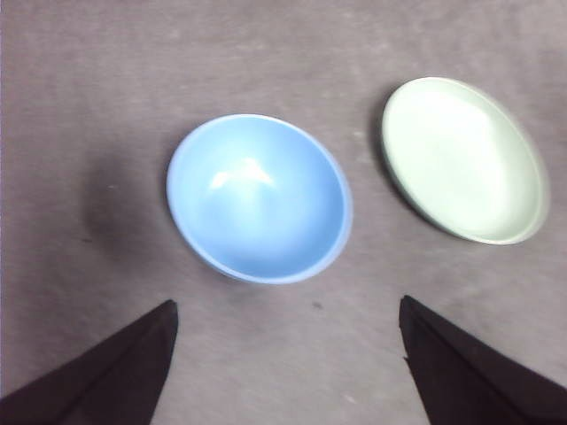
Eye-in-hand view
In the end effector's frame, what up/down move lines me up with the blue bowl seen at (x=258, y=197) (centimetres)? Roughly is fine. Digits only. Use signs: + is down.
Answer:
4
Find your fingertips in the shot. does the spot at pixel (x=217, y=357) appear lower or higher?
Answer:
lower
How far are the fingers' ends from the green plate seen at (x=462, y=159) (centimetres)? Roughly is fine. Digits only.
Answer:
39
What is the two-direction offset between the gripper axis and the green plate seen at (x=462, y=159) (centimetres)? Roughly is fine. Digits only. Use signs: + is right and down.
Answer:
[19, 3]
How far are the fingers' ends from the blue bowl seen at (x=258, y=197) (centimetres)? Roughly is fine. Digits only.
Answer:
23
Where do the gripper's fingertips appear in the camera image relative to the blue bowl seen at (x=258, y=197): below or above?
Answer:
below
